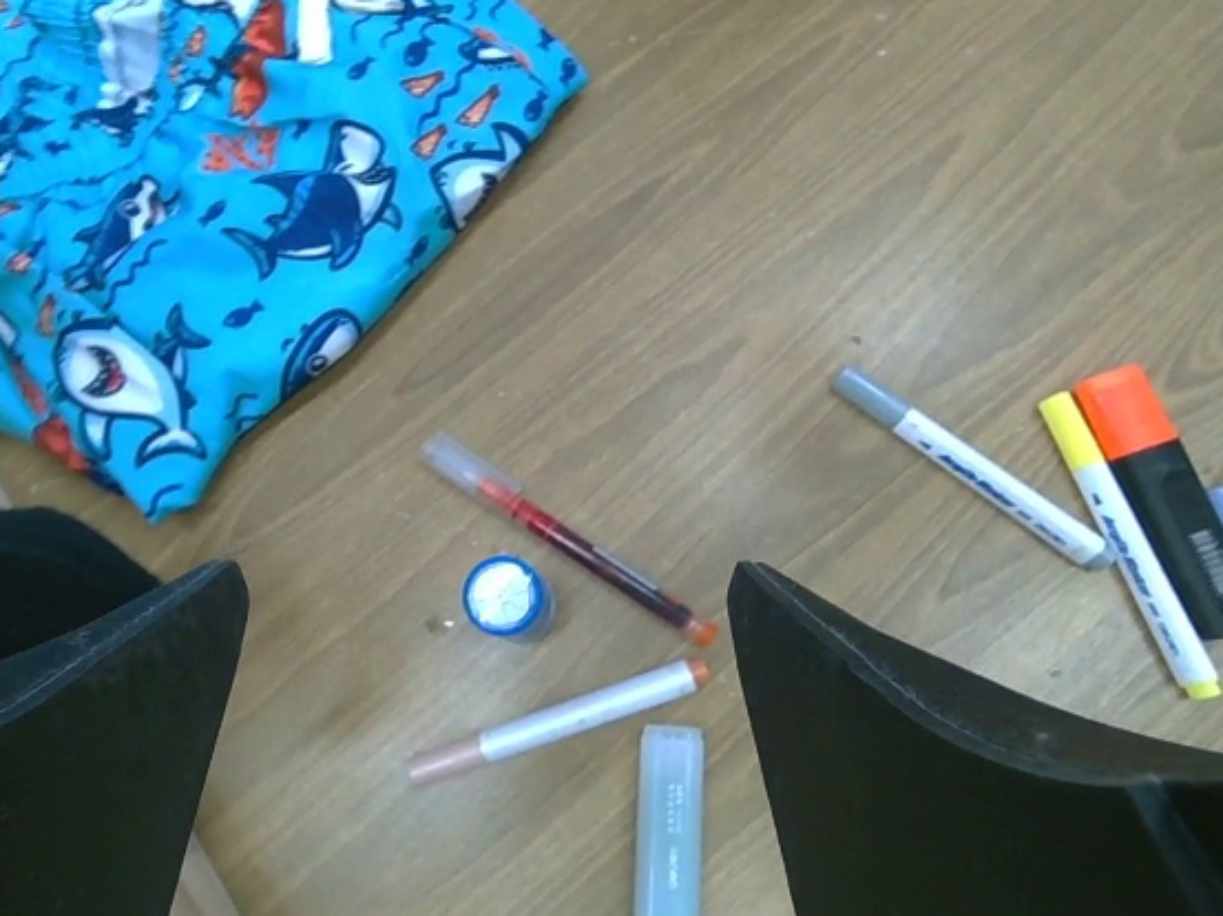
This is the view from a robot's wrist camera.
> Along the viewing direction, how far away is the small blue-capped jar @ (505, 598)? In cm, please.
29.8cm from the camera.
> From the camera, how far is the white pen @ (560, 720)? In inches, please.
13.2in or so.
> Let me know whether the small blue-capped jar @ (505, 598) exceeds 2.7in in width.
No
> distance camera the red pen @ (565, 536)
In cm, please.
Somewhere near 35.2cm.
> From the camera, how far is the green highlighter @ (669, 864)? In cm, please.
It's 31.3cm away.
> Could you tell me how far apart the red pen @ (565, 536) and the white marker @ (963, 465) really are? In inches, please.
Looks like 6.3in.
